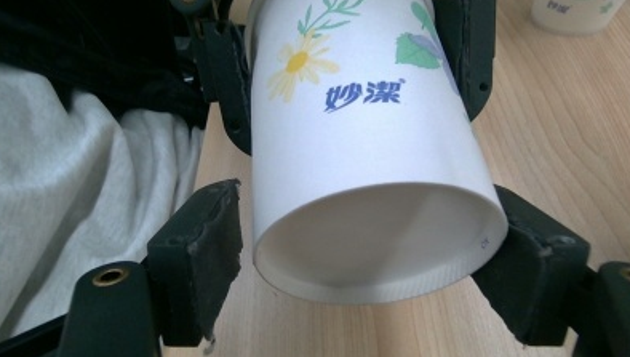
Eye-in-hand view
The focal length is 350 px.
- What is the depth value of pixel [402, 236]? In centimetres, please. Roughly is fine.
= 7
- depth from camera for pixel [480, 88]
In centimetres, please. Roughly is fine.
= 11
- What's the distance between pixel [234, 69] and pixel [480, 88]? In centimetres, please. Roughly is fine.
= 8
